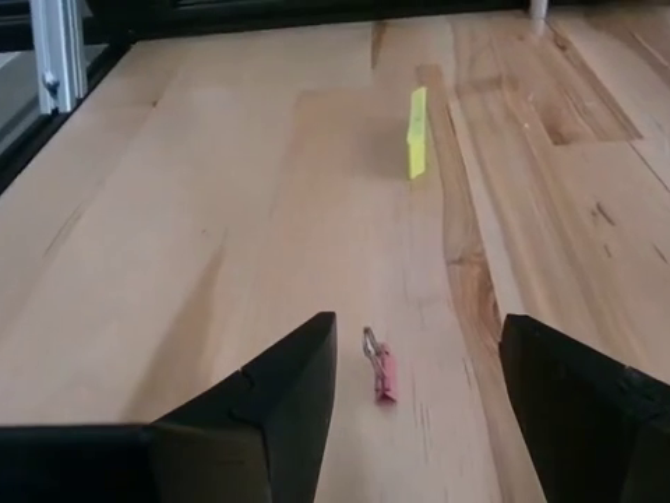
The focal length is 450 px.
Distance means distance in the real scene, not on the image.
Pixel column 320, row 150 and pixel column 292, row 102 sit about 5.4 centimeters from each other.
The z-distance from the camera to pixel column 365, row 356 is 14.5 centimeters.
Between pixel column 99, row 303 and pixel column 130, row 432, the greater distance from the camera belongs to pixel column 99, row 303.
